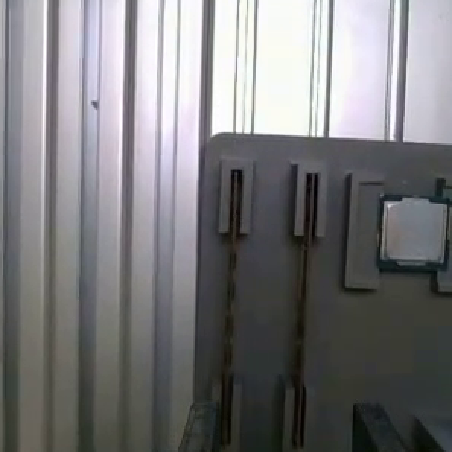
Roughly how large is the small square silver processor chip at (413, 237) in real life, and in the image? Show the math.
Real span ≈ 3.6 cm
Endpoints: (412, 268), (416, 196)
Span in pixels = sqrt((416 - 412)^2 + (268 - 196)^2) = 72 px
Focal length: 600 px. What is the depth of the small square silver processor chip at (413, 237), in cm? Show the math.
Depth = focal length * real span / span in pixels = 600 * 3.6 / 72 = 30.0 cm
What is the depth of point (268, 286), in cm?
30.9
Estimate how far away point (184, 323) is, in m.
0.316
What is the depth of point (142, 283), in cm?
31.5
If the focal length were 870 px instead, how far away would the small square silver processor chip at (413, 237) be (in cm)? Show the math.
Depth = focal length * real span / span in pixels = 870 * 3.6 / 72 = 43.5 cm
